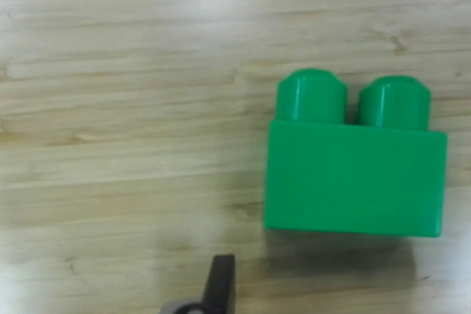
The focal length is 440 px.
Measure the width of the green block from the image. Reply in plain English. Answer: The real width of the green block is roughly 6.3 centimeters.
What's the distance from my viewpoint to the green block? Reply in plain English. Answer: The estimated depth of the green block from the camera is 15.5 centimeters.
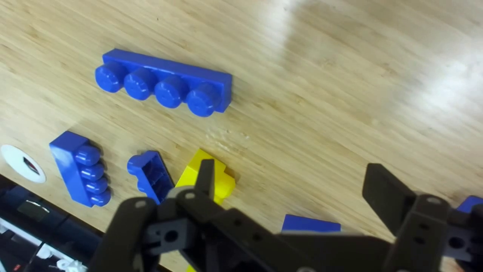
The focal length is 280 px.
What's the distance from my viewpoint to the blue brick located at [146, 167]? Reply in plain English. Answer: The estimated depth of the blue brick located at [146, 167] from the camera is 34.6 centimeters.
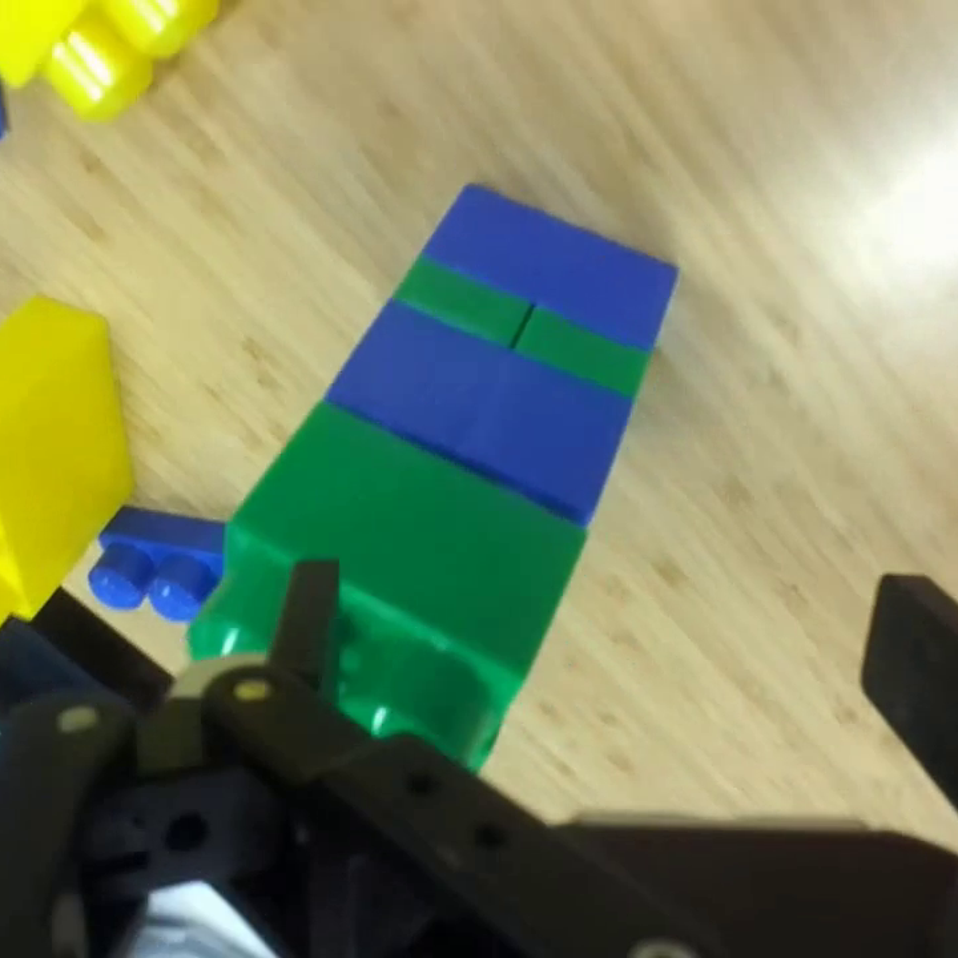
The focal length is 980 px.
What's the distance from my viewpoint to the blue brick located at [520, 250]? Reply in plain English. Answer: The estimated depth of the blue brick located at [520, 250] from the camera is 25.9 centimeters.
